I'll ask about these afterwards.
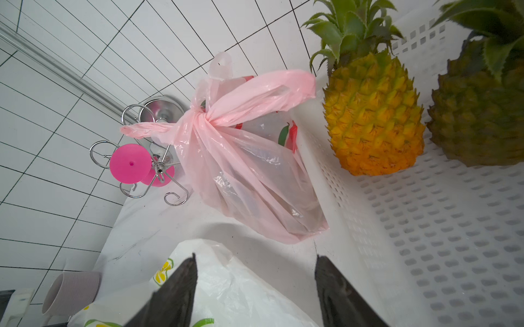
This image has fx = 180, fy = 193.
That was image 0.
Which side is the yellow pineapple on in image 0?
right
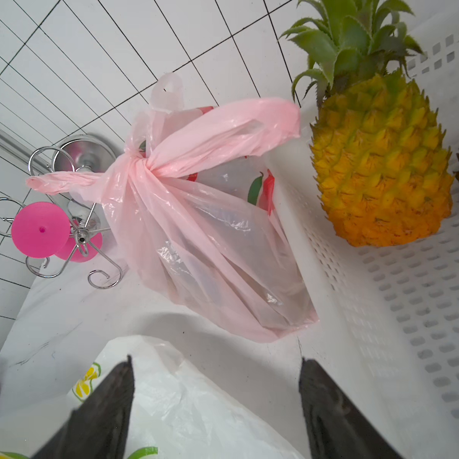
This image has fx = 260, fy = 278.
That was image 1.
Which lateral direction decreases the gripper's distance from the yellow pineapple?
right
